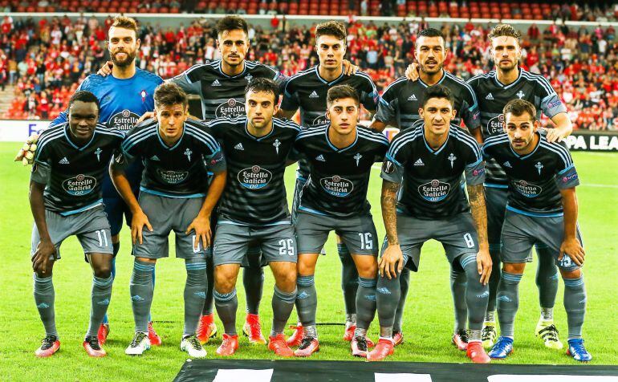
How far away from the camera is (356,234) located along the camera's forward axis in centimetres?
629

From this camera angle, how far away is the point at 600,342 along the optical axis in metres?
6.60

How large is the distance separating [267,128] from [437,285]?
11.8 ft

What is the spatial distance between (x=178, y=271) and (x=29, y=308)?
2242 mm

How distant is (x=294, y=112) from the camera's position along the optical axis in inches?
280

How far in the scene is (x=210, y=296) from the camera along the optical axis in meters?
6.82

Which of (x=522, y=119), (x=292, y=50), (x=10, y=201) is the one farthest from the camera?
(x=292, y=50)

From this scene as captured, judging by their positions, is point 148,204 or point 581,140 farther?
point 581,140

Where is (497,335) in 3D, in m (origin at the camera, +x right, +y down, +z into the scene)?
(1.62, 1.24, 6.81)

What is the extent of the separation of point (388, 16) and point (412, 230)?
30504 mm

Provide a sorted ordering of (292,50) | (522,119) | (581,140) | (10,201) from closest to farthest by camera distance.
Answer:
(522,119)
(10,201)
(581,140)
(292,50)

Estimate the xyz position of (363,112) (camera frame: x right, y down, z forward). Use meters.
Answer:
(1.77, -2.53, 25.61)

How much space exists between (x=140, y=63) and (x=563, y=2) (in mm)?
19948

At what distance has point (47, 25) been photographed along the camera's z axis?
112 feet

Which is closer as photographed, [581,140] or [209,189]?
[209,189]

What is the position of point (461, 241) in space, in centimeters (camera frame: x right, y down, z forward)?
(120, 39, 621)

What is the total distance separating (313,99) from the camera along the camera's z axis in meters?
6.89

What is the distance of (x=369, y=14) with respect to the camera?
35.8 metres

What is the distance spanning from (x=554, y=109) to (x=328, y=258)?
4.31 meters

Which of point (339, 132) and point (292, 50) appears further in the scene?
point (292, 50)

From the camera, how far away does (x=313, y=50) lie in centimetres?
3241

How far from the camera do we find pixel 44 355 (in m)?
6.04

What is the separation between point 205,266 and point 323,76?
6.34 ft
